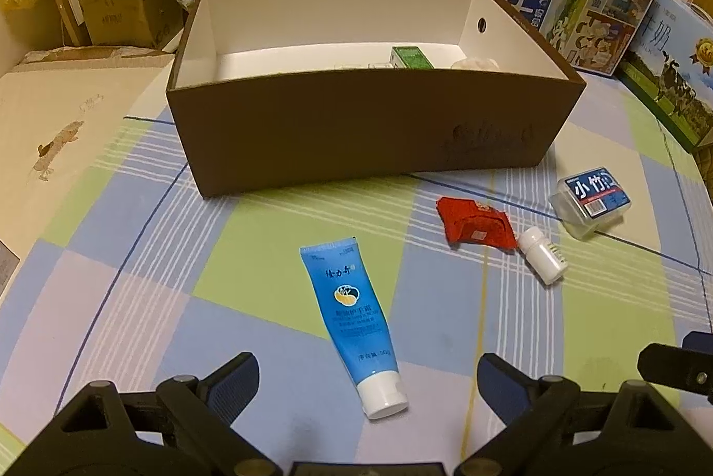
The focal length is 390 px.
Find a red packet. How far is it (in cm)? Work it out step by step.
Location: (471, 221)
Opposite edges: (474, 242), (478, 202)
Span in the image = √((478 − 474)² + (242 − 202)²) = 40 px
Actual span ≈ 3.5 cm
Depth = focal length × actual span ÷ span in the image = 390 × 3.5 ÷ 40 = 34.1 cm
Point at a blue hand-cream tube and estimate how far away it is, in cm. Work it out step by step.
Location: (350, 310)
Opposite edges: (330, 337), (384, 317)
Span in the image = √((384 − 330)² + (337 − 317)²) = 58 px
Actual span ≈ 4.0 cm
Depth = focal length × actual span ÷ span in the image = 390 × 4.0 ÷ 58 = 26.9 cm
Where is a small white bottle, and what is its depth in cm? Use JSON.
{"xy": [543, 256], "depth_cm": 30.2}
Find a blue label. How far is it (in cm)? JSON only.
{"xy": [595, 188], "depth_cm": 33.7}
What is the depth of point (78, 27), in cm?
85.0
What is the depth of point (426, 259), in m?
0.315
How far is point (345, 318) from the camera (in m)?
0.267
